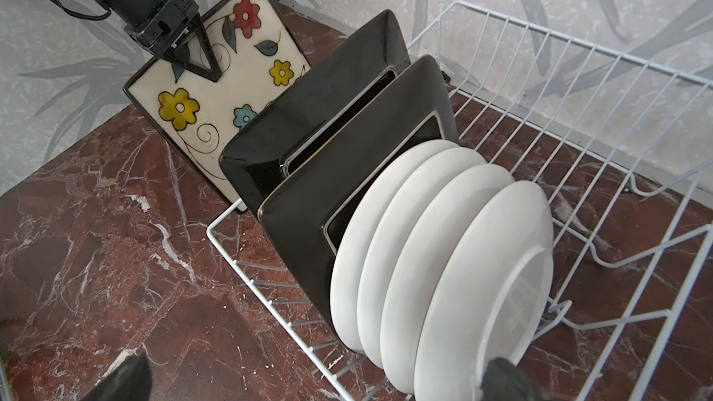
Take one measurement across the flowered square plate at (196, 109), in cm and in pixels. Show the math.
Physical size ≈ 20.9 cm
Opposite edges: (176, 145), (293, 38)
Apparent size = √((293 − 176)² + (145 − 38)²) = 159 px
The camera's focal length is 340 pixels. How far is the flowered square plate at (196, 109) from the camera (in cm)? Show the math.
Depth = focal length × physical size / apparent size = 340 × 20.9 / 159 = 44.7 cm
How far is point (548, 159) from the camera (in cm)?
44.7
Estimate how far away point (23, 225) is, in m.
0.537
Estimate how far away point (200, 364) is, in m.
0.385
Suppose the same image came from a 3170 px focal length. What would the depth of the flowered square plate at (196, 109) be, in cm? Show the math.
Depth = focal length × physical size / apparent size = 3170 × 20.9 / 159 = 416.7 cm
